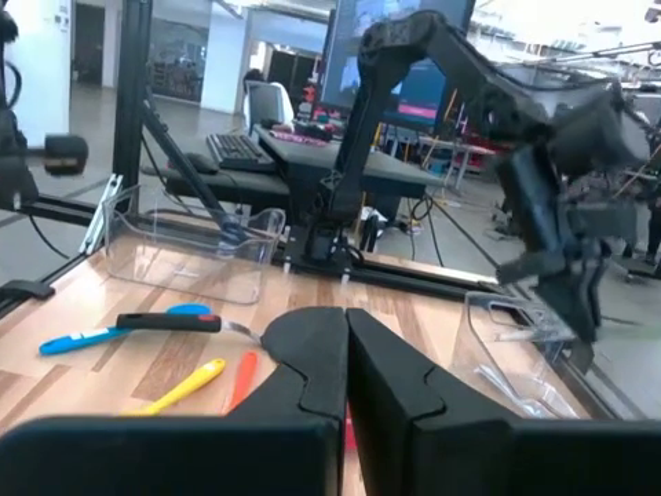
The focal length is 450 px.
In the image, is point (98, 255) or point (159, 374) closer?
point (159, 374)

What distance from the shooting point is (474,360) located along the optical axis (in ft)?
1.809

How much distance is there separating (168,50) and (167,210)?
4308mm

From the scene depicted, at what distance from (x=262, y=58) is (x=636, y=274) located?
13.844 ft

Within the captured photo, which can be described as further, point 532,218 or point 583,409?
point 583,409

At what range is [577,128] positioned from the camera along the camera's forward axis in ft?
1.448

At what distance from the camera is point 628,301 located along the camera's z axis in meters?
3.680

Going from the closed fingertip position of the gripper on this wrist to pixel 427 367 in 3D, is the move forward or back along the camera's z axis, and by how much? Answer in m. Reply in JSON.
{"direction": "back", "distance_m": 0.038}

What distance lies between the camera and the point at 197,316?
0.526 metres

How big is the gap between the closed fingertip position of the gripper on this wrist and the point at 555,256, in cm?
39.6

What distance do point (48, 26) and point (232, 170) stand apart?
10.927ft

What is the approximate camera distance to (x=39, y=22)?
3.334m

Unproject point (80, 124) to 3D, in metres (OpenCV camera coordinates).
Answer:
(-2.287, -1.127, 3.937)

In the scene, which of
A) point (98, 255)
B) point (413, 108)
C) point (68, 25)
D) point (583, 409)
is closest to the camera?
point (583, 409)

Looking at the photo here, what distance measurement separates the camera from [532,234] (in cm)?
46.9

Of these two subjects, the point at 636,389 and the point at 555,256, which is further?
the point at 636,389

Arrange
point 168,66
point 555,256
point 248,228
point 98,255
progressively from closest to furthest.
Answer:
point 555,256 < point 98,255 < point 248,228 < point 168,66

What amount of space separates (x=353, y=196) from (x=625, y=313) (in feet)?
11.379

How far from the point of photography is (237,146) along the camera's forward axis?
1.343 meters

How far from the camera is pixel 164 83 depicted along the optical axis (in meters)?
4.441

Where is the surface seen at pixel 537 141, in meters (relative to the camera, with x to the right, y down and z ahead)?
(0.214, -0.111, 0.477)

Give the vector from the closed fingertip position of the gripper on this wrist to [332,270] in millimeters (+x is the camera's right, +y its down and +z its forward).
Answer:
(-2, 22, 700)

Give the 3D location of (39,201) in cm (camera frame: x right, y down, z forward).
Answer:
(-55.1, -8.7, 80.9)

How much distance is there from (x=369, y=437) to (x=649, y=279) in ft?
17.329

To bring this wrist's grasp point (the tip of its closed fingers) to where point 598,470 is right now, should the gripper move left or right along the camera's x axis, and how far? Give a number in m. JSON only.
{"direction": "right", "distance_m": 0.017}

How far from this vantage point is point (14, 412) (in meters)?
0.374

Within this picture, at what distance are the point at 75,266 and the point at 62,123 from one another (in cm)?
364.9
